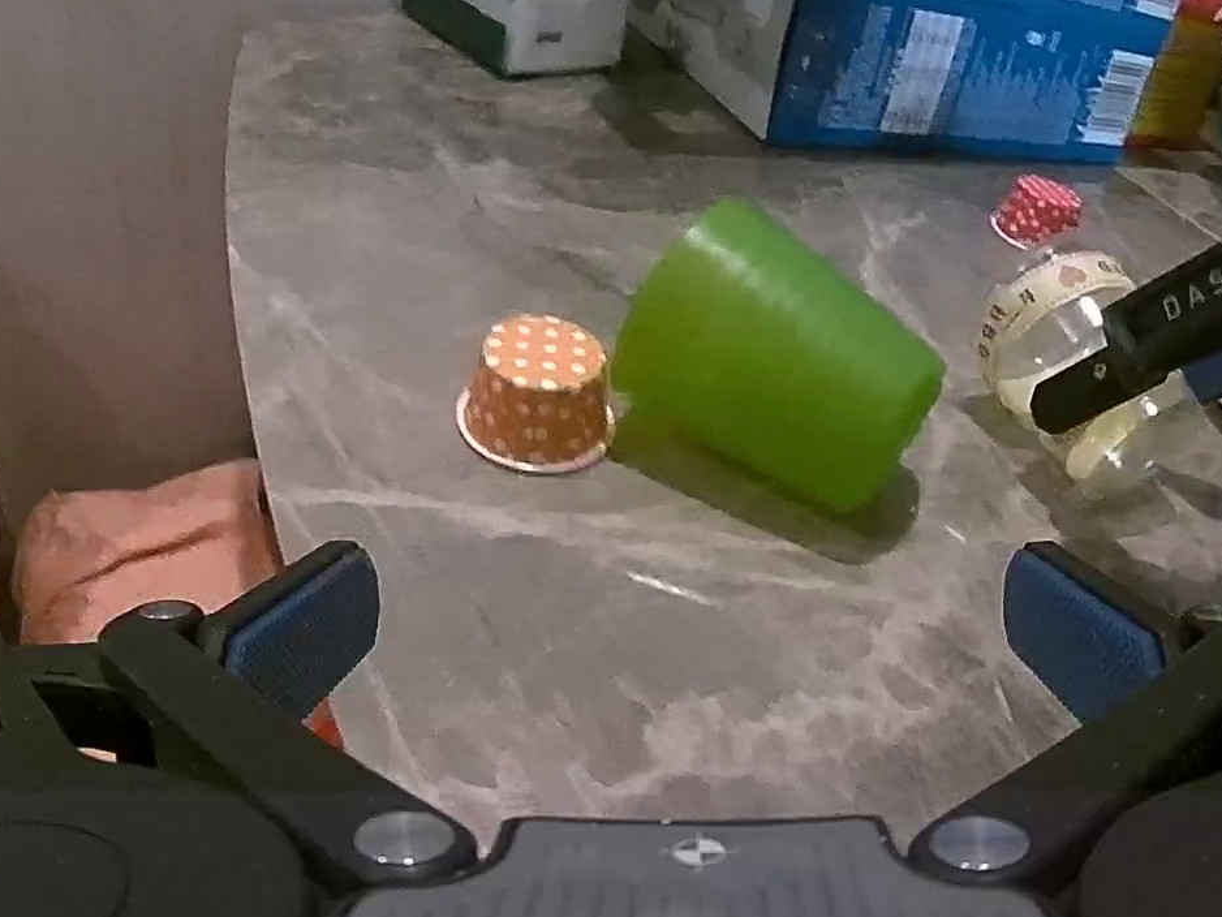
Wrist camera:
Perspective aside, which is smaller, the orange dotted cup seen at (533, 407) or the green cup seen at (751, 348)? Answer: the orange dotted cup
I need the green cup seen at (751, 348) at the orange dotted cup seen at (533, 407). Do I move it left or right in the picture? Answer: left
